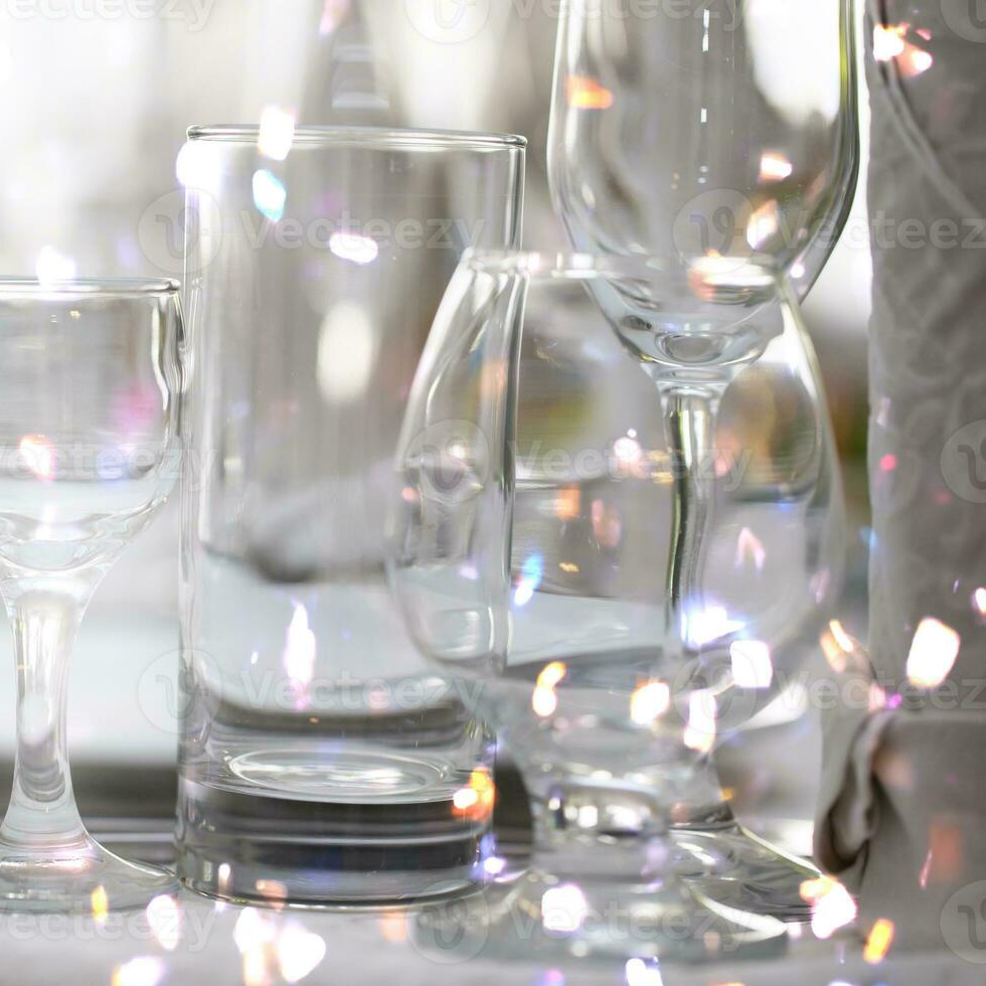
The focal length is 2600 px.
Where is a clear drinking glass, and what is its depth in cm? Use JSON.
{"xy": [309, 510], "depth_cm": 47.8}
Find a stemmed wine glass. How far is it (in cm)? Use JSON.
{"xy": [577, 695], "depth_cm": 46.3}
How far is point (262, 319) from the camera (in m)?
0.480
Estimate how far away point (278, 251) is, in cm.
47.6
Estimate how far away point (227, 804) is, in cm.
47.9
